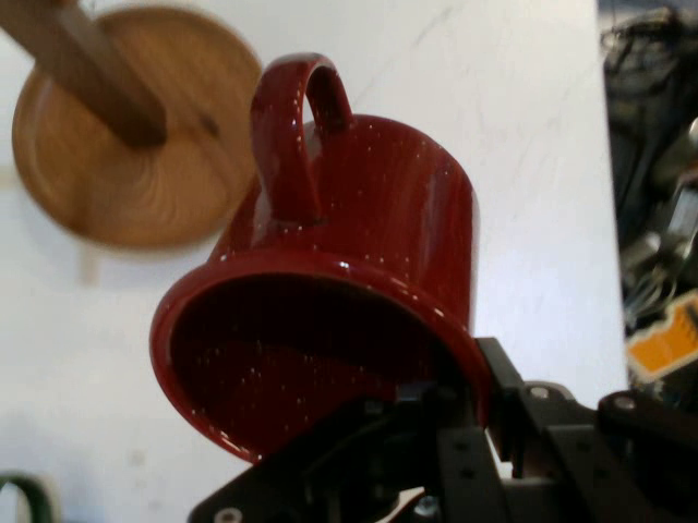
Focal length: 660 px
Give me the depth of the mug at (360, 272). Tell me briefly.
Roughly 14.0cm from the viewpoint.
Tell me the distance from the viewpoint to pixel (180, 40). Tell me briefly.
Depth: 38.1cm.
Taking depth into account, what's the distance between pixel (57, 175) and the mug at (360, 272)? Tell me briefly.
Approximately 29.4cm.
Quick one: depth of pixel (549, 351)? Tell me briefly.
Close to 34.7cm.
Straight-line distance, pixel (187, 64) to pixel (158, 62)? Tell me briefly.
Around 1.7cm, point to point.
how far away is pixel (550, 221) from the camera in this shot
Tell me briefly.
35.9cm, roughly.
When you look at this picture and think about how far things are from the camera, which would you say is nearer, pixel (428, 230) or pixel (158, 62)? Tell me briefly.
Pixel (428, 230) is nearer.
